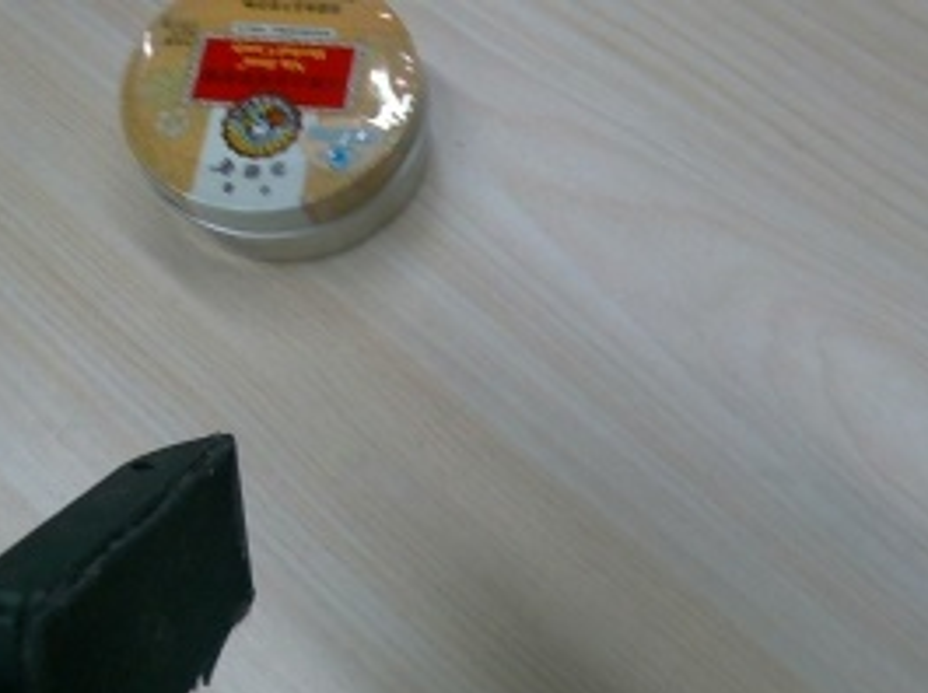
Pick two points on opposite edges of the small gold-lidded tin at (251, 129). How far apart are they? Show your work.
True span ≈ 6.8 cm
Opposite edges: (124, 129), (421, 129)
Apparent span = 421 - 124 = 297 px
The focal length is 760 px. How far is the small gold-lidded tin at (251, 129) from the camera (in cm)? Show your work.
Depth = focal length × true span / apparent span = 760 × 6.8 / 297 = 17.4 cm
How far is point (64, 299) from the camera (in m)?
0.18
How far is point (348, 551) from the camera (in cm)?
16.8
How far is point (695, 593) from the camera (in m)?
0.17
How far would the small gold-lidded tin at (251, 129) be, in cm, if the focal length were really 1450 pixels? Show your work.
Depth = focal length × true span / apparent span = 1450 × 6.8 / 297 = 33.2 cm
